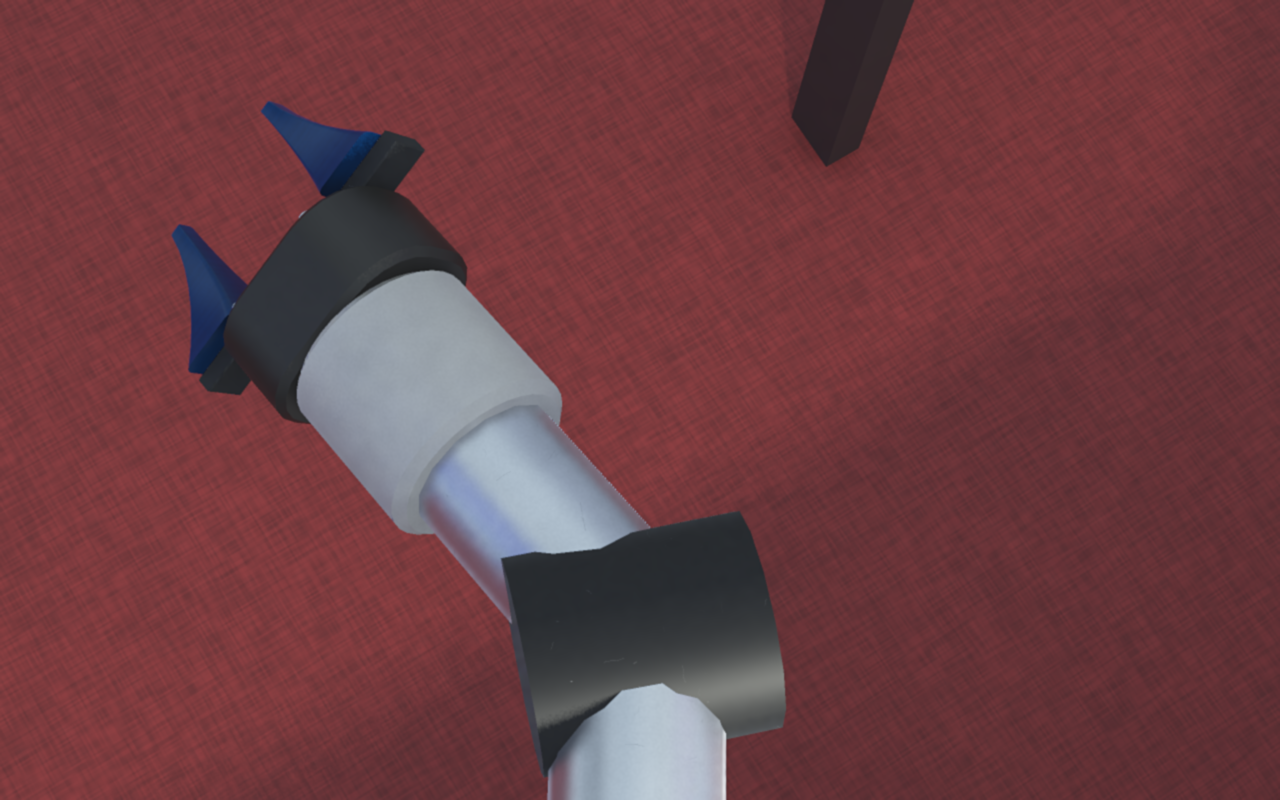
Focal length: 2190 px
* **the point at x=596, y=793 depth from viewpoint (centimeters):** 55.0
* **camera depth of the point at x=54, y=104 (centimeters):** 173.1
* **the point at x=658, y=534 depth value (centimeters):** 57.9
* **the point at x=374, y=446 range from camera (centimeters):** 60.0
